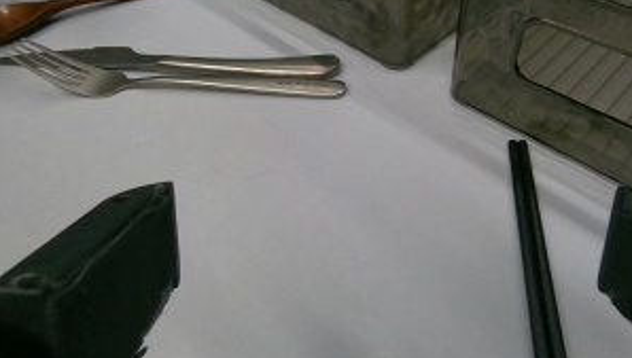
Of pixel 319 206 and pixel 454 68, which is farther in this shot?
pixel 454 68

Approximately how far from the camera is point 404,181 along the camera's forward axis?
0.206 meters

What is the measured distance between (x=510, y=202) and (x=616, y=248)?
113 millimetres

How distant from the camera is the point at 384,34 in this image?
0.242 metres

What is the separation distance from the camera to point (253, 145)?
9.18 inches

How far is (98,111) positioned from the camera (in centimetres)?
26.6

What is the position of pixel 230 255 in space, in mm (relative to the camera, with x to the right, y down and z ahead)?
(-35, 31, 194)

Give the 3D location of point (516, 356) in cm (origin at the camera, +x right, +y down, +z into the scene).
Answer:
(6.8, 6.0, 15.3)

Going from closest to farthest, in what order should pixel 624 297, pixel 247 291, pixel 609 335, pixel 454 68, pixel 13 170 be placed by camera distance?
pixel 624 297
pixel 609 335
pixel 247 291
pixel 454 68
pixel 13 170

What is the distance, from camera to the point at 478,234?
0.603 ft

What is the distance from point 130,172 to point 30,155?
6.2 centimetres

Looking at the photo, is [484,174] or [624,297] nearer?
[624,297]

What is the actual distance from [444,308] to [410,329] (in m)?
0.015

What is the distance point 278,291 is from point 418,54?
0.155 meters

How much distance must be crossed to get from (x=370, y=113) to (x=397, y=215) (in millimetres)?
65

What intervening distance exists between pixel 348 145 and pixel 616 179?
4.65 inches

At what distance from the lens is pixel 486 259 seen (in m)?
0.176

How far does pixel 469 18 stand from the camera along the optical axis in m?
0.198

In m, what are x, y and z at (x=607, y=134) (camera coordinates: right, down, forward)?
(0.118, -0.018, 0.179)

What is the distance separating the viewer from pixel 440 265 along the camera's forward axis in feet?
0.583

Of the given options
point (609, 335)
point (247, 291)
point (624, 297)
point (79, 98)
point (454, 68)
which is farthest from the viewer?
point (79, 98)

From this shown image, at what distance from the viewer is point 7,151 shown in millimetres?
254

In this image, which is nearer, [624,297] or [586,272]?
[624,297]
